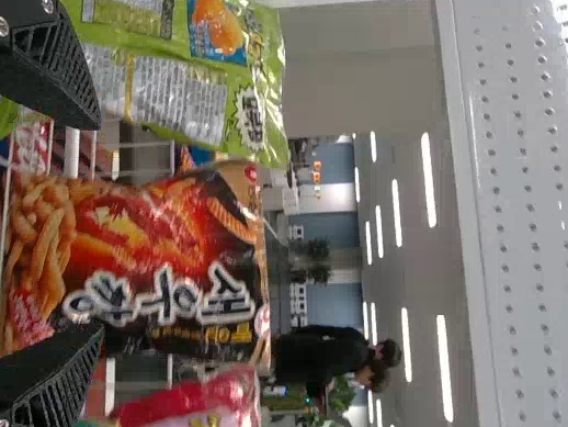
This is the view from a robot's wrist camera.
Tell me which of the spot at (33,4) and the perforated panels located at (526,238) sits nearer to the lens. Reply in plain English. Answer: The spot at (33,4) is closest.
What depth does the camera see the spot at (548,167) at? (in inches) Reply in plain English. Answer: About 14.2 in.
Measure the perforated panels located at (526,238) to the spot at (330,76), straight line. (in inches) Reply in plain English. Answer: roughly 55.9 in
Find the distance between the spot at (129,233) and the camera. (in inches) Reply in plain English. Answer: Somewhere near 11.8 in.
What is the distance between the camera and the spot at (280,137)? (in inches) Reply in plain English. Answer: The camera is 15.0 in from the spot at (280,137).
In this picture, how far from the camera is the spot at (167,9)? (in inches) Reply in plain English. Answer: I'd say 13.4 in.
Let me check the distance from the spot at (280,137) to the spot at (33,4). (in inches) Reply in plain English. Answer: Roughly 10.7 in in a straight line.
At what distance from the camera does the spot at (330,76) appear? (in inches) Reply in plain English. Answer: It's about 65.5 in away.
